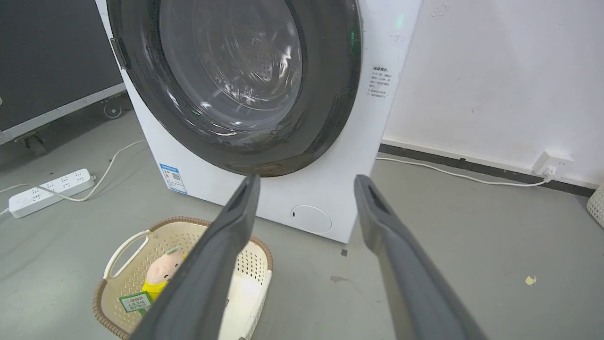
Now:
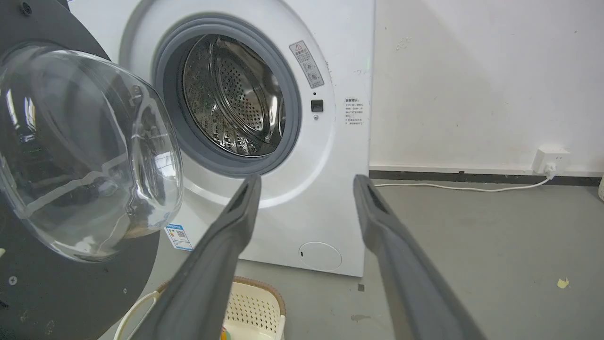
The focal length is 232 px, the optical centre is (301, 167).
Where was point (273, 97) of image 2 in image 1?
[287, 46]
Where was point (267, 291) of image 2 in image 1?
[257, 245]
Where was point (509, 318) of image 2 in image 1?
[474, 302]
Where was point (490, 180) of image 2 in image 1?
[487, 172]
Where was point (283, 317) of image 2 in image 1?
[270, 272]
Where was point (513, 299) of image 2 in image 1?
[481, 286]
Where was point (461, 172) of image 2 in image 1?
[462, 159]
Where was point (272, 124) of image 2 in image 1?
[280, 77]
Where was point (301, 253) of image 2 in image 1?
[293, 213]
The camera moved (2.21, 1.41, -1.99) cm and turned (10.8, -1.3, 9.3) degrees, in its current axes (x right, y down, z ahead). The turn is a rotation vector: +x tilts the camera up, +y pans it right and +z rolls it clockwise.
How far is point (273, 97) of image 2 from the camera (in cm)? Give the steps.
Same point in image 1: (287, 46)
Lens distortion: small
With the camera's turn undone = (287, 46) rotated by (-10.8, 1.3, -9.3) degrees = (279, 100)
Parallax in x = 279 − 273 = 6 px, too small to triangulate
Depth by eye ≈ 82.1 cm
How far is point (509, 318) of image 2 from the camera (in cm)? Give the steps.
Same point in image 1: (474, 302)
Lens distortion: too large to triangulate
Depth by eye ≈ 49.6 cm
